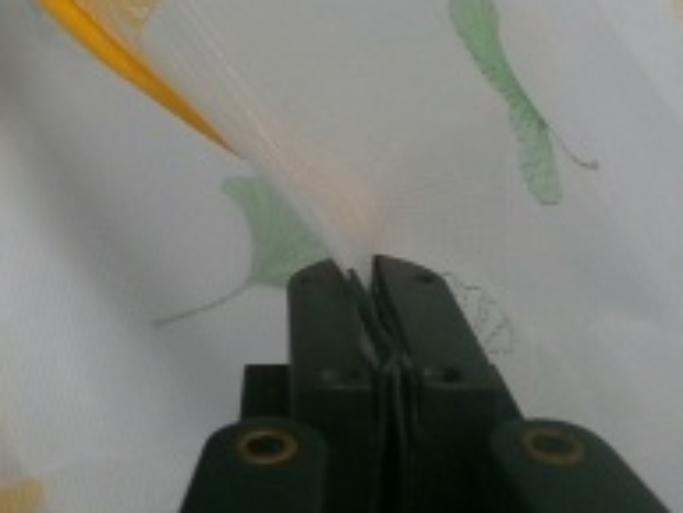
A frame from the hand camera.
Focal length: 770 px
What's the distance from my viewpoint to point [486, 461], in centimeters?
7.2 cm
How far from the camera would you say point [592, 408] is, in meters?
0.208 m
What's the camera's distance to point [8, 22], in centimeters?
23.0 cm
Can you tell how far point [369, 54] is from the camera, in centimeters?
24.2 cm
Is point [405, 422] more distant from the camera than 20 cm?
No
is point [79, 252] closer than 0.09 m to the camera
No
